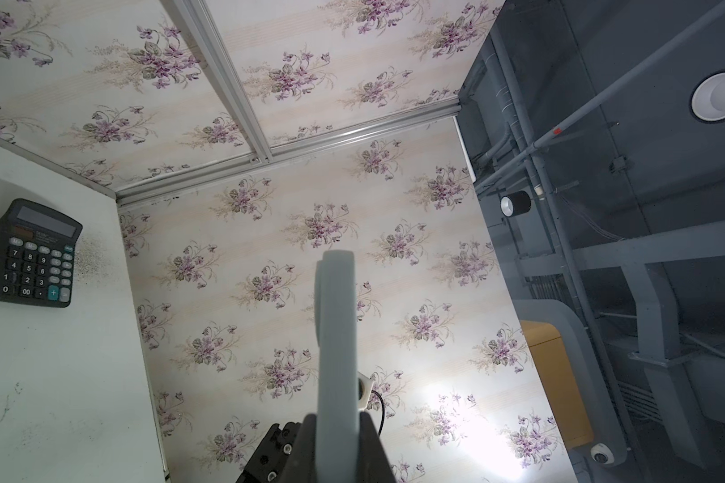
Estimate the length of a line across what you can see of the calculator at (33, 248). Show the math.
Physical span ≈ 14.8 cm
Opposite edges: (26, 304), (40, 204)
Apparent span = √((40 − 26)² + (304 − 204)²) = 101 px
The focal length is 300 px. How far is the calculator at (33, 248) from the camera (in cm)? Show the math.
Distance from the camera = focal length × physical span ÷ apparent span = 300 × 14.8 ÷ 101 = 44.0 cm
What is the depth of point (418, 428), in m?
0.783
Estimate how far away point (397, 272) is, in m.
0.832
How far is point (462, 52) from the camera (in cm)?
69.6
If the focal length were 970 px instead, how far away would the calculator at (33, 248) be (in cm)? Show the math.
Distance from the camera = focal length × physical span ÷ apparent span = 970 × 14.8 ÷ 101 = 142.1 cm
